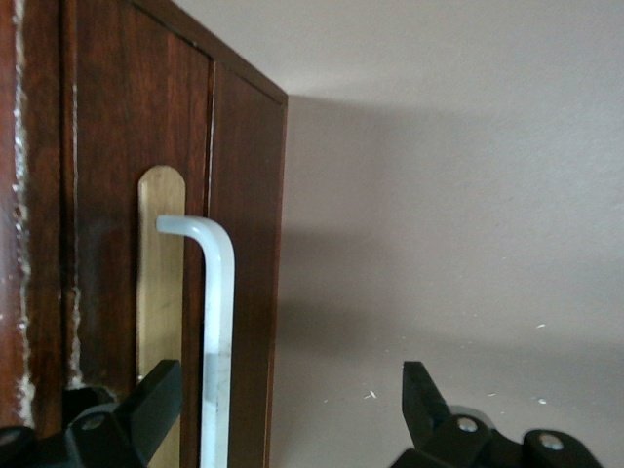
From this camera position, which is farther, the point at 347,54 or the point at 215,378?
the point at 347,54

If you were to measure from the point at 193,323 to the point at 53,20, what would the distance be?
13.1 cm

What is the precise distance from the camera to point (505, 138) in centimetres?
25.6

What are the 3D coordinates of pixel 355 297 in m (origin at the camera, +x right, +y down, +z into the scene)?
(0.031, 0.047, 0.296)

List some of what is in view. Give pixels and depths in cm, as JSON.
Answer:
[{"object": "handle", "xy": [219, 342], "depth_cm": 16.0}, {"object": "drawer", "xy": [107, 244], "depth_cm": 13.6}]

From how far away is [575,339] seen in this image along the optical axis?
0.255m

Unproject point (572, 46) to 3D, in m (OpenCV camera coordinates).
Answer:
(0.165, -0.123, 0.241)

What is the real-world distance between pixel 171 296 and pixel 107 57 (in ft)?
0.320

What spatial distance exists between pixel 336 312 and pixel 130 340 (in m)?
0.177

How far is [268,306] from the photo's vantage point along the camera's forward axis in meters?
0.297

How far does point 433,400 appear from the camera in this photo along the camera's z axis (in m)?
0.120

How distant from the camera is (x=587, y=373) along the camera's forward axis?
255 mm

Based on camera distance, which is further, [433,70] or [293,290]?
[293,290]

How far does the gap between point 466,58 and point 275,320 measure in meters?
0.242

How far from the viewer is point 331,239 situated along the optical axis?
0.975ft

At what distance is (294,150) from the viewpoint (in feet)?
0.982

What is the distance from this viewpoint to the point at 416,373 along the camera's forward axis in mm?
137

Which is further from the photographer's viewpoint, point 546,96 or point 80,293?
point 546,96
